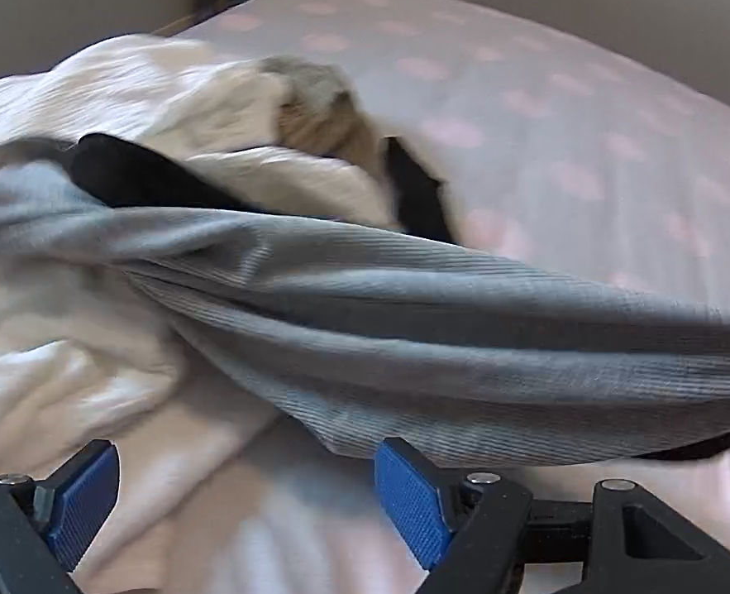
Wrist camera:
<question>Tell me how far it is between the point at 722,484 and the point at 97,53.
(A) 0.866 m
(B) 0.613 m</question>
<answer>B</answer>
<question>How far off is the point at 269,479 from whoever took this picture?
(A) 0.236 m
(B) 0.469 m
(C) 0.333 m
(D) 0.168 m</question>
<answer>C</answer>
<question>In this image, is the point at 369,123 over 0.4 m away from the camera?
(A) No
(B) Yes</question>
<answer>B</answer>
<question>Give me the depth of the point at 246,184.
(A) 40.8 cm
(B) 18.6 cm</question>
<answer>A</answer>
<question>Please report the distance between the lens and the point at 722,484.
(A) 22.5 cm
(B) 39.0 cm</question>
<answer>B</answer>
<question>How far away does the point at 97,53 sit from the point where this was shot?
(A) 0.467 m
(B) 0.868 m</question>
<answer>A</answer>
